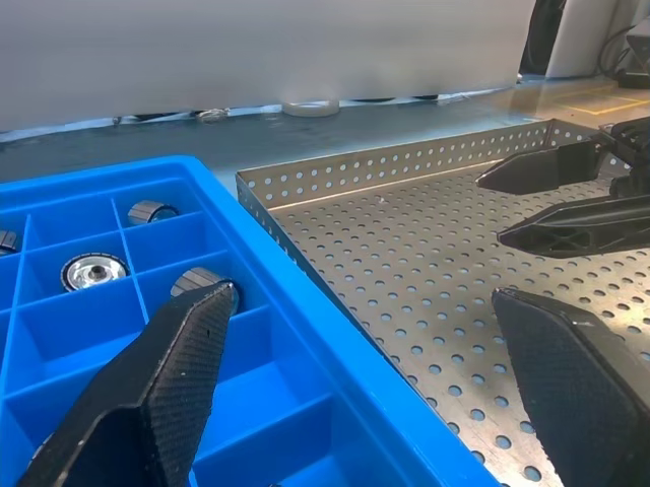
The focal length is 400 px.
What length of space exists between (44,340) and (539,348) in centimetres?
21.4

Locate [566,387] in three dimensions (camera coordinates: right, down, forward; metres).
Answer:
(0.046, 0.026, 0.075)

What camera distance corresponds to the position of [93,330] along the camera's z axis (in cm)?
20.3

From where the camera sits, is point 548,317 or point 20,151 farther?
point 20,151

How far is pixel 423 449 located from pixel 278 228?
17.2 cm

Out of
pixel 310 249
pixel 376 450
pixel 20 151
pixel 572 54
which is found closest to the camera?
pixel 376 450

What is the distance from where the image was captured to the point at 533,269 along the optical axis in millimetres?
275

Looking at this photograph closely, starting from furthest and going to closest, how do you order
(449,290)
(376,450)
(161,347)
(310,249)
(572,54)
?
(572,54) > (310,249) > (449,290) > (376,450) > (161,347)

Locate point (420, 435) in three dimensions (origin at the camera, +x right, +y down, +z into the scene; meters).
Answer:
(0.028, 0.054, 0.114)

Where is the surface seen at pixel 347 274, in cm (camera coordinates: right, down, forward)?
(1.6, 1.7, 27.4)

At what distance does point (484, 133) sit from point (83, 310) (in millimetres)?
420

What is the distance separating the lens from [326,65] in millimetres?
662

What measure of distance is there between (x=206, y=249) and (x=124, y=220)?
6.8 centimetres

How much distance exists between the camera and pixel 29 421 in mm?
146

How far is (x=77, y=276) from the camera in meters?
0.22

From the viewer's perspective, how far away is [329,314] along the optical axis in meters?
0.16

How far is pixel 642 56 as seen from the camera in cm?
20.5

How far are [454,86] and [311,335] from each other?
76.7cm

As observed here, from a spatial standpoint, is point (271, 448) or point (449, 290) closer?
point (271, 448)

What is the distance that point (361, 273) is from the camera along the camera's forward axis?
27.5 cm

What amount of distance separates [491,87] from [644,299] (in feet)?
2.29

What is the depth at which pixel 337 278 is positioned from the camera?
0.887 ft

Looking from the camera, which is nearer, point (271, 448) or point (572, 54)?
point (271, 448)
